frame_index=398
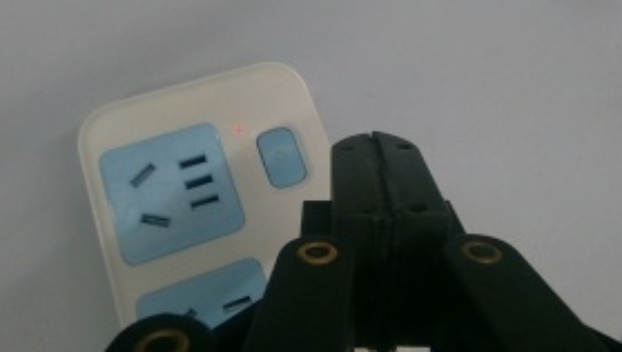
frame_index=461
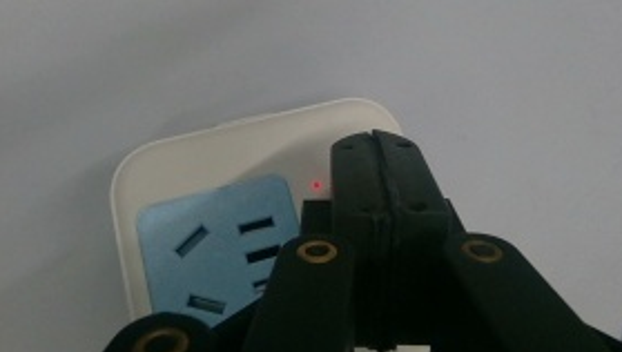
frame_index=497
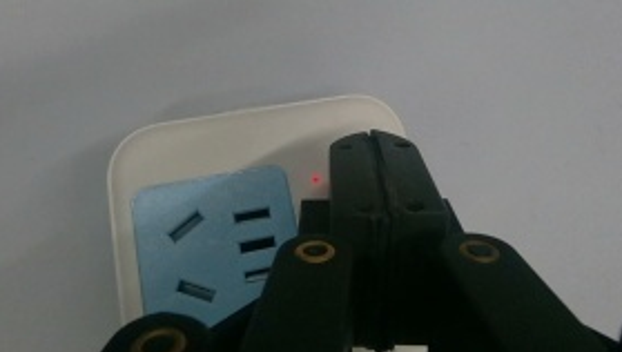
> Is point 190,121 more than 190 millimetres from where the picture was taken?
no
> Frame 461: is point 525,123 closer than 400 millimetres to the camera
yes
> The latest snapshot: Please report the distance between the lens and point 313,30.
153 millimetres
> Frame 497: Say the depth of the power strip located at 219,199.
107 millimetres
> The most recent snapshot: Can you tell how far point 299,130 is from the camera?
114 millimetres
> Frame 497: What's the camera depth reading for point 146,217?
104 millimetres
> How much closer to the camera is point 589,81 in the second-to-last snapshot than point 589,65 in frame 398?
39 millimetres
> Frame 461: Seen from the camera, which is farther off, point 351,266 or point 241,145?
point 241,145
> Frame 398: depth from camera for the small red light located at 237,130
144 millimetres
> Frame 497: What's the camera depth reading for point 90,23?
144 millimetres
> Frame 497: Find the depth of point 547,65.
161 millimetres
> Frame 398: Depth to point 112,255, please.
132 millimetres
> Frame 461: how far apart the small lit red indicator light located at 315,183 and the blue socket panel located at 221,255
26 millimetres
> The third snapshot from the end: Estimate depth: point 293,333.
57 millimetres
